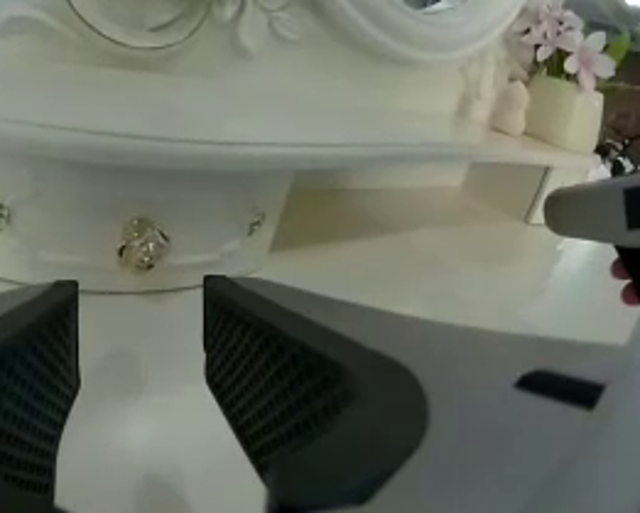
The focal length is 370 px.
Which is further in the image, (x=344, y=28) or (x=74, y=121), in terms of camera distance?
(x=344, y=28)

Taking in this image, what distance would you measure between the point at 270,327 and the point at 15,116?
0.111 m

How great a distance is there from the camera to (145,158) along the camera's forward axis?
12.0cm

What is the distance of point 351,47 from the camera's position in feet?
1.020

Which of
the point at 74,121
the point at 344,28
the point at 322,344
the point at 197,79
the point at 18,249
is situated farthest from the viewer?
the point at 344,28

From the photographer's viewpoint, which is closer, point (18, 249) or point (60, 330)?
point (60, 330)

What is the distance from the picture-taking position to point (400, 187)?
452 mm

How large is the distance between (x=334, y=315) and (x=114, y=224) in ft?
0.348

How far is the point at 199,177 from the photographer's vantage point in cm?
15.7

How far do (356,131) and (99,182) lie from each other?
15.4 cm

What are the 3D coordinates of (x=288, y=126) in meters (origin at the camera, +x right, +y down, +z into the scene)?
(-0.014, -0.067, 0.195)

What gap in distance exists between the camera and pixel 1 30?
13.5 cm

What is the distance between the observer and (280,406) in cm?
8.8

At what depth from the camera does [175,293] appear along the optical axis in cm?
19.3

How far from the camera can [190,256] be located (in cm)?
18.1

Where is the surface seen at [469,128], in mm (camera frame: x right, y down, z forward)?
(168, -124, 416)

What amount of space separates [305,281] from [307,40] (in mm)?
188

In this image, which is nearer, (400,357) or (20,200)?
(400,357)

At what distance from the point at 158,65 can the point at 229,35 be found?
6.0 centimetres

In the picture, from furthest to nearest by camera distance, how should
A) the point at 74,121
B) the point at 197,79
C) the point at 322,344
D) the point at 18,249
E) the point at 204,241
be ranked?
the point at 197,79 > the point at 204,241 > the point at 18,249 > the point at 74,121 > the point at 322,344

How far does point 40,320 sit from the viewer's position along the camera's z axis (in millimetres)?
71

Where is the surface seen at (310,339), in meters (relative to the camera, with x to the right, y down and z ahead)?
(-0.002, 0.016, 0.080)

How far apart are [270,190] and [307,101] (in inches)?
5.98
